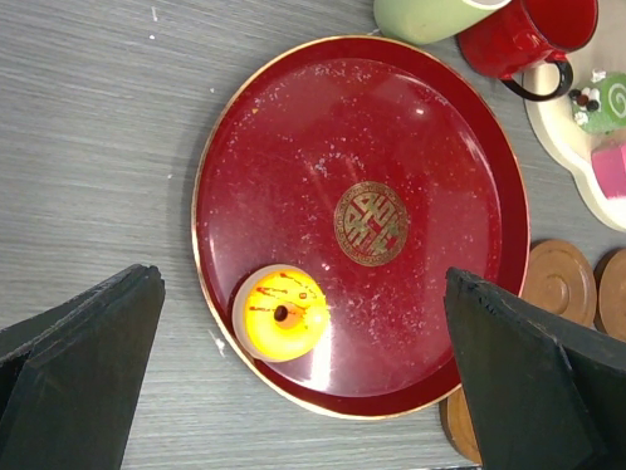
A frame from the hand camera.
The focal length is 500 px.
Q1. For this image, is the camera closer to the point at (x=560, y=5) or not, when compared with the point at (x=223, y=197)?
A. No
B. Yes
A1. A

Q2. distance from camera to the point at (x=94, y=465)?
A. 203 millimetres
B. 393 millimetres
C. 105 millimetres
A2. C

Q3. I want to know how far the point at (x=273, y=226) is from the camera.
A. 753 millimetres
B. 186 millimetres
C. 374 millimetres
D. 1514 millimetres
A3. C

